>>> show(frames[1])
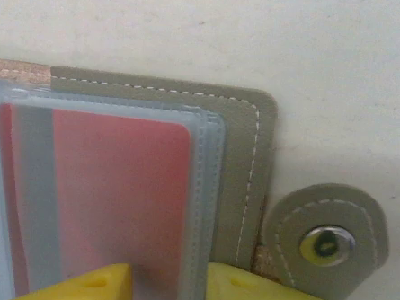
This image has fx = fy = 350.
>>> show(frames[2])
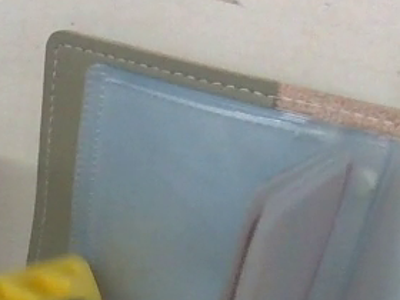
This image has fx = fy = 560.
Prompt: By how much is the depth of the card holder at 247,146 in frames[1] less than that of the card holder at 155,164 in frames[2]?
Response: 5.6cm

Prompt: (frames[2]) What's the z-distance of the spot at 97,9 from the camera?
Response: roughly 14.3cm

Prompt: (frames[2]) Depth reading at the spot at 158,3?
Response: roughly 13.7cm

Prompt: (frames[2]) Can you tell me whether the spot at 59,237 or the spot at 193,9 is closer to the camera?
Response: the spot at 193,9

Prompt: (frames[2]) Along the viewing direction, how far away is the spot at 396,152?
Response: roughly 11.8cm

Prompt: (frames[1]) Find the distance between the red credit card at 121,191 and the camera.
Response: roughly 9.0cm

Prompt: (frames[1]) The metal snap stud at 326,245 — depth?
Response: roughly 8.4cm

